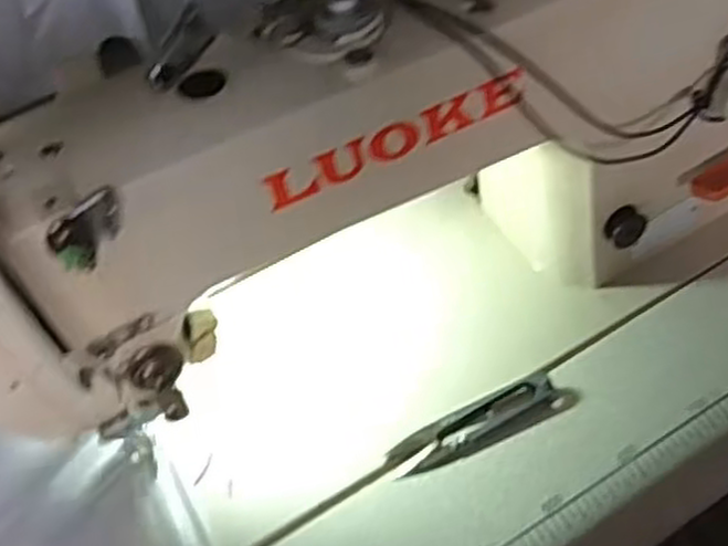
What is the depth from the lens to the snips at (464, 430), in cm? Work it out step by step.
Opposite edges: (390, 469), (556, 386)
Real size across the view ≈ 10.5 cm
Apparent size = √((556 − 390)² + (469 − 386)²) = 186 px
Focal length ≈ 840 px
Distance from the camera = focal length × real size ÷ apparent size = 840 × 10.5 ÷ 186 = 47.4 cm
